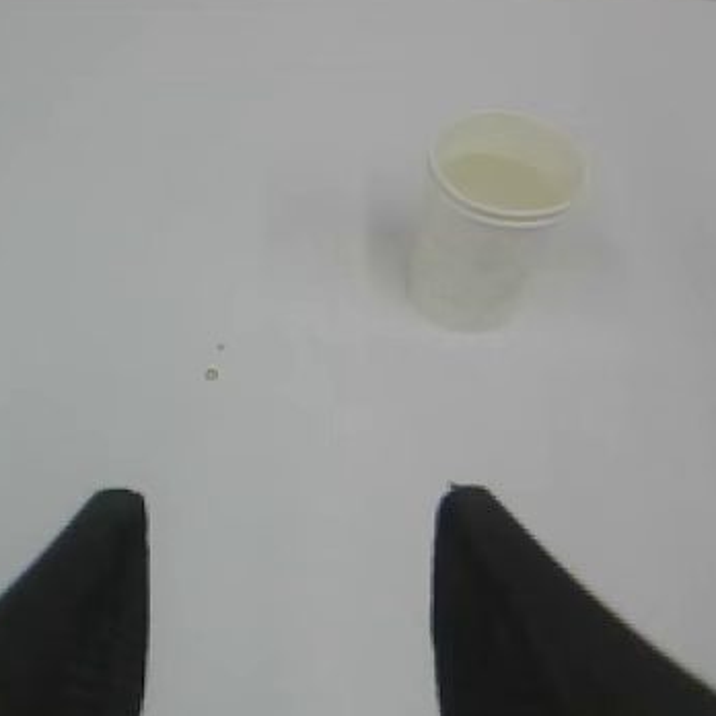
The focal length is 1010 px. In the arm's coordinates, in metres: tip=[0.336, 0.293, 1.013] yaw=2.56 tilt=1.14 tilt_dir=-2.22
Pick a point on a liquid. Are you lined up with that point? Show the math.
Liquid: at (494, 182)
Spot straight below the gripper: below the image
Offset right in the image ~ 0.127 m
Offset up in the image ~ 0.312 m
Image right, in the arm's axes = (cos(yaw), sin(yaw)) = (cos(2.56), sin(2.56)) = (-0.836, 0.549)
Image up, in the arm's axes = (-sin(yaw), cos(yaw)) = (-0.549, -0.836)
Move = offset right * image right + offset up * image up = 0.127 * (-0.836, 0.549) + 0.312 * (-0.549, -0.836) = (-0.277, -0.191) m
Goal = tip + move = (0.336, 0.293) + (-0.277, -0.191) = (0.059, 0.102) m
Length of the move = sqrt((-0.277)**2 + (-0.191)**2) = 0.336 m
Lined up (within 0.02 m)? 0.336 >= 0.02, so no
